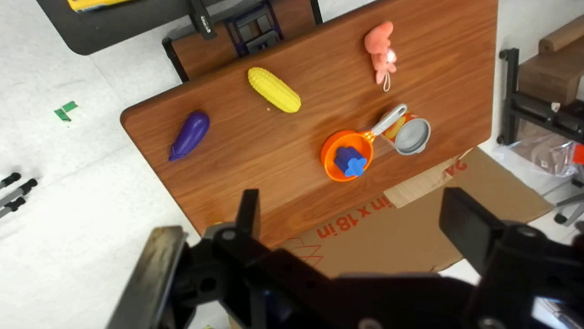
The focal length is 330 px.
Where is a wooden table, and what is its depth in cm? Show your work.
Pixel: (274, 155)
Edges: (169, 191), (495, 45)
Size in pixels = sqrt((495 - 169)^2 + (191 - 45)^2) = 357 px
Actual size ≈ 57.9 cm
Distance = focal length * actual size / size in pixels = 330 * 57.9 / 357 = 53.5 cm
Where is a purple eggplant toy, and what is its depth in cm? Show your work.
Pixel: (191, 135)
Edges: (178, 132), (198, 143)
Size in pixels = sqrt((198 - 178)^2 + (143 - 132)^2) = 23 px
Actual size ≈ 3.1 cm
Distance = focal length * actual size / size in pixels = 330 * 3.1 / 23 = 44.5 cm
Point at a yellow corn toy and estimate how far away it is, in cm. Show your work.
Pixel: (274, 90)
Edges: (248, 70), (299, 109)
Size in pixels = sqrt((299 - 248)^2 + (109 - 70)^2) = 64 px
Actual size ≈ 8.7 cm
Distance = focal length * actual size / size in pixels = 330 * 8.7 / 64 = 44.9 cm
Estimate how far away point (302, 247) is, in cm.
62.5
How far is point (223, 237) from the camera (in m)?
0.113
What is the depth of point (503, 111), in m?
1.619
